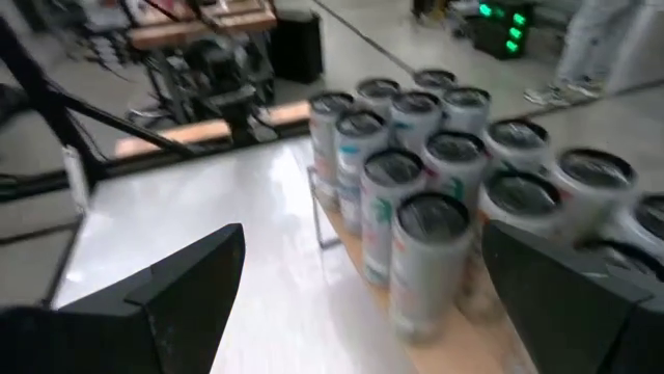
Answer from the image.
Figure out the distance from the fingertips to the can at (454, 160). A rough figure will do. 22 centimeters away.
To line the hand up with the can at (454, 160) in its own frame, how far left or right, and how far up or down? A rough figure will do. Shift 10 centimeters right and 3 centimeters down.
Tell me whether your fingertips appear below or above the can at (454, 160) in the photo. In the photo, the fingertips are below the can at (454, 160).
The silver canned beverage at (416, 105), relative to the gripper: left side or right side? Confirmed: right.
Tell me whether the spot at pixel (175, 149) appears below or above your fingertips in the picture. In the picture, the spot at pixel (175, 149) is above the fingertips.
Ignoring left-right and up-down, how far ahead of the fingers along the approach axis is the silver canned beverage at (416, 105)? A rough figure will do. 29 centimeters from the fingertips.
